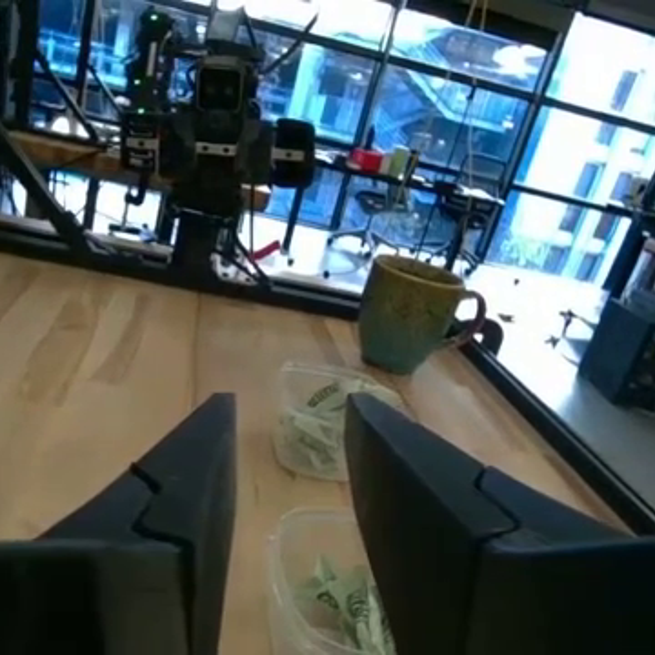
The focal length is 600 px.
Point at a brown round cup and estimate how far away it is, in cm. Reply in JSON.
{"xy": [412, 313], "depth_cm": 61.1}
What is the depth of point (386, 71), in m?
4.33
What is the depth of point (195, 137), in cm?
56.6
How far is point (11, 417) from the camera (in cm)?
41.6
